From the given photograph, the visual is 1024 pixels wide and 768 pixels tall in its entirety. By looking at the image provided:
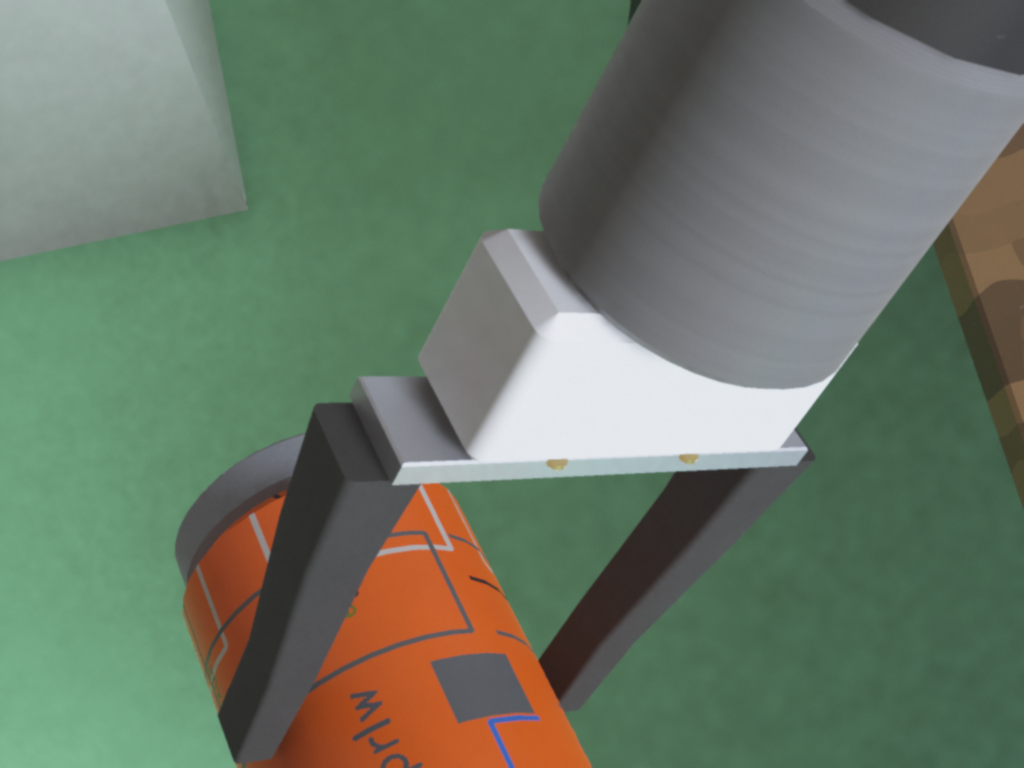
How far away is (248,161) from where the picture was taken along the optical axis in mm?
1643

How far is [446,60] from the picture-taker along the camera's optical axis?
1680mm

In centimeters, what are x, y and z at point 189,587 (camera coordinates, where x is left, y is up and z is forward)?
(8.2, -5.1, 39.1)

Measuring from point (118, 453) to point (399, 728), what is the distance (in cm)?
125.4

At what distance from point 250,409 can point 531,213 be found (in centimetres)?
35.6

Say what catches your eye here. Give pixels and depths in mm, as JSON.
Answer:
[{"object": "jar", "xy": [396, 647], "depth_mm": 355}]

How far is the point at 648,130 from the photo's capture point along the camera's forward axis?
0.25m

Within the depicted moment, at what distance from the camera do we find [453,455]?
0.29m

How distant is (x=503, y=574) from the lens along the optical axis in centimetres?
150.1

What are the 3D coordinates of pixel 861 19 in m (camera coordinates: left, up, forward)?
(-0.052, 0.054, 0.229)

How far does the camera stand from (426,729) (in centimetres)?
34.2

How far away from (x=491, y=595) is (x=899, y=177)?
0.18 metres

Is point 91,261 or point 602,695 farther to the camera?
point 91,261

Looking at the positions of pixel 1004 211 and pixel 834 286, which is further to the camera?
pixel 1004 211

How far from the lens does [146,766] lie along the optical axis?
1.45 m

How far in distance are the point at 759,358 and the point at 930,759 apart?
4.192ft

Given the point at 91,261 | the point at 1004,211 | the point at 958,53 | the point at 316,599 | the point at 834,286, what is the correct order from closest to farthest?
the point at 958,53 → the point at 834,286 → the point at 316,599 → the point at 1004,211 → the point at 91,261

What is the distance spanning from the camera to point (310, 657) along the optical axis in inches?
12.79
